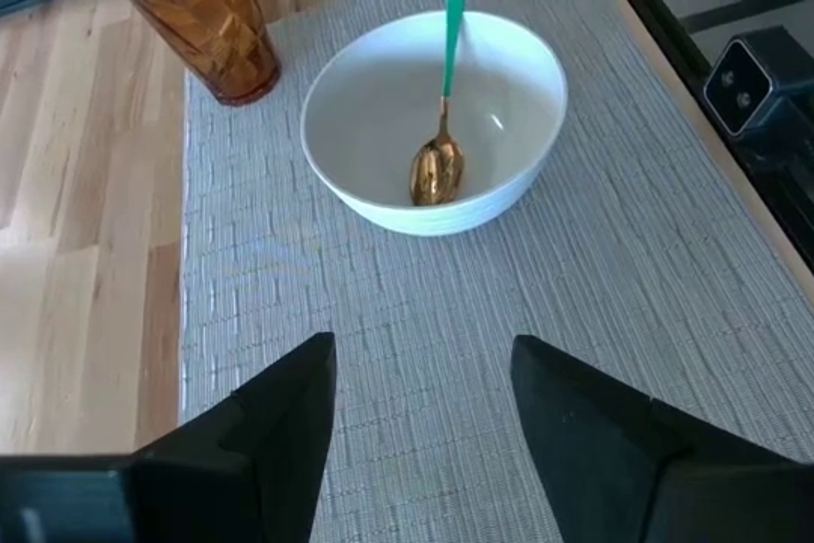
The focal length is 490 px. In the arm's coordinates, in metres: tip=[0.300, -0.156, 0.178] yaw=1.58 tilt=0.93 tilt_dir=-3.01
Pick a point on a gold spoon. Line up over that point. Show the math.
Gold spoon: at (436, 166)
Spot straight below the gripper: (465, 488)
Error right in the picture ≈ -0.001 m
Error up in the picture ≈ 0.185 m
Picture right, in the arm's axes = (cos(yaw), sin(yaw)) = (cos(1.58), sin(1.58)) = (-0.009, 1.000)
Picture up, in the arm's axes = (-sin(yaw), cos(yaw)) = (-1.000, -0.009)
Move = error right · picture right + error up · picture up = -0.001 · (-0.009, 1.000) + 0.185 · (-1.000, -0.009) = (-0.185, -0.003) m
New position = tip + move = (0.300, -0.156) + (-0.185, -0.003) = (0.115, -0.159) m
Length of the move = √((-0.185)² + (-0.003)²) = 0.185 m
Lined up to begin with (within 0.02 m)? 0.185 ≥ 0.02, so no
